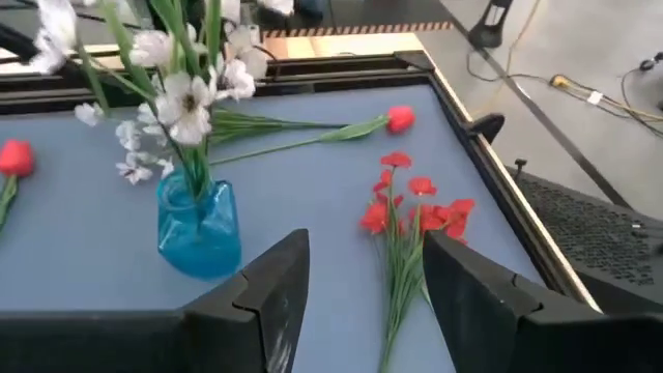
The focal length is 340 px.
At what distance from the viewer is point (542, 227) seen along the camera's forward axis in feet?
1.354

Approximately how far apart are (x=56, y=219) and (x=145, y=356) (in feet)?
1.514

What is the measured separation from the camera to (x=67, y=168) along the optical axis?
0.425m

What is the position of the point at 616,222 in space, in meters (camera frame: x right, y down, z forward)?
(0.657, 0.081, 0.773)

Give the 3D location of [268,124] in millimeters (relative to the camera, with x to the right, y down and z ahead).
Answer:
(-100, -93, 492)

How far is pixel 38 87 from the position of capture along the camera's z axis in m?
0.492

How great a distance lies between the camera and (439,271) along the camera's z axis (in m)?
0.089

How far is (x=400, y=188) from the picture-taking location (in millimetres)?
451

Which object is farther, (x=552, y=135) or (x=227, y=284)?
(x=552, y=135)

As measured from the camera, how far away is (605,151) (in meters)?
1.848

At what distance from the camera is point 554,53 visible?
2.473 m

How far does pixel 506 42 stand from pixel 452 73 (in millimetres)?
682

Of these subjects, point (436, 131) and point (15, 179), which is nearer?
point (15, 179)

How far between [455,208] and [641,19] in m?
3.846

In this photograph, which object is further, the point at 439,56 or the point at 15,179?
the point at 439,56

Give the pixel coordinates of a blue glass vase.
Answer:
(197, 226)

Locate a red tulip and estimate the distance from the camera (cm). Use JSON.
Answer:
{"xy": [399, 119], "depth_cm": 50.0}

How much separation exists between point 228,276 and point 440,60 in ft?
7.720

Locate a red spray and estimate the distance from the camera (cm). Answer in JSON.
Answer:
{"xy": [414, 212], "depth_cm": 40.7}

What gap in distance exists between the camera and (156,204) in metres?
0.405
